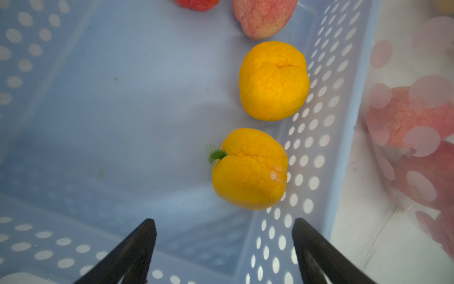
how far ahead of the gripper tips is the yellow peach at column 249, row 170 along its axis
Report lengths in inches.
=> 1.0 inches.
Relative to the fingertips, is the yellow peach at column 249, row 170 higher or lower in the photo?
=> Higher.
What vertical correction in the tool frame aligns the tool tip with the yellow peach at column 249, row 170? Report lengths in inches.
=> Up 0.8 inches.
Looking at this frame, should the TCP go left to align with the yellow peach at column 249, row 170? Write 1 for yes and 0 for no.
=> 0
